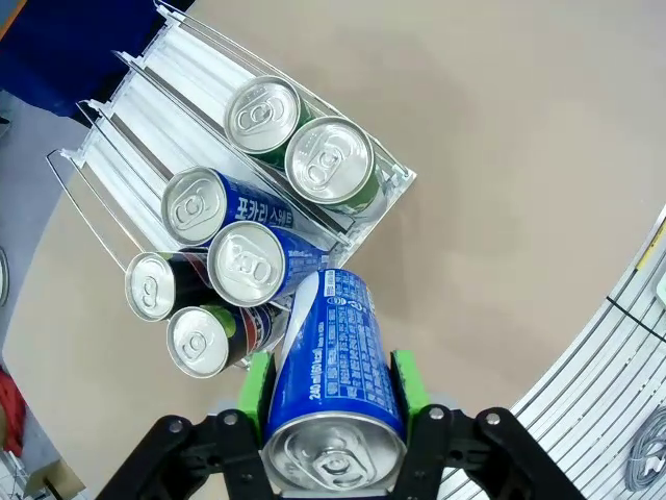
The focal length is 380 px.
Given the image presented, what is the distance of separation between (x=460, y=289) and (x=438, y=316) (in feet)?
0.106

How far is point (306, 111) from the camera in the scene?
22.8cm

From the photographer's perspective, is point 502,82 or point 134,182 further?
point 134,182

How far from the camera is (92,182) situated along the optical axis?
42.1cm

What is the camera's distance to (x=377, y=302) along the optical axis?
348 mm

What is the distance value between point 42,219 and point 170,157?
181.6 centimetres

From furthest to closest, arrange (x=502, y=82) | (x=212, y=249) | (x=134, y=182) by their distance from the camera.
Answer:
(x=134, y=182)
(x=502, y=82)
(x=212, y=249)

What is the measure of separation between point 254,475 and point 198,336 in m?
0.185

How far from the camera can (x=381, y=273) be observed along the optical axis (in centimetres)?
34.7

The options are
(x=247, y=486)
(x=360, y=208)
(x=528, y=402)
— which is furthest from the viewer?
(x=528, y=402)

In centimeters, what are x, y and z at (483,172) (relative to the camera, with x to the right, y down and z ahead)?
(13.9, -7.6, 32.6)

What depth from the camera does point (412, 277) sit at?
0.341 meters

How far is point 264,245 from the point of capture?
218 mm

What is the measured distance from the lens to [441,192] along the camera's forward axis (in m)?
0.335

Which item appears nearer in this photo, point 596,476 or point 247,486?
point 247,486

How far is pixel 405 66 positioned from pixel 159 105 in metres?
0.285

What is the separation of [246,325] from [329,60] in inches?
10.72

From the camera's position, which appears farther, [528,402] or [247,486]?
[528,402]

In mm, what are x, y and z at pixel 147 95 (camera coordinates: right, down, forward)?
(-232, -196, 396)

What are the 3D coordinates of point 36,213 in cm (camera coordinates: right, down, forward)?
(-162.4, -22.0, 158.0)

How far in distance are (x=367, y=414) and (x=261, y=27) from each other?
1.357ft

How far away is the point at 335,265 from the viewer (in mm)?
345

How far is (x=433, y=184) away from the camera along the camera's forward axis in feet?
1.102
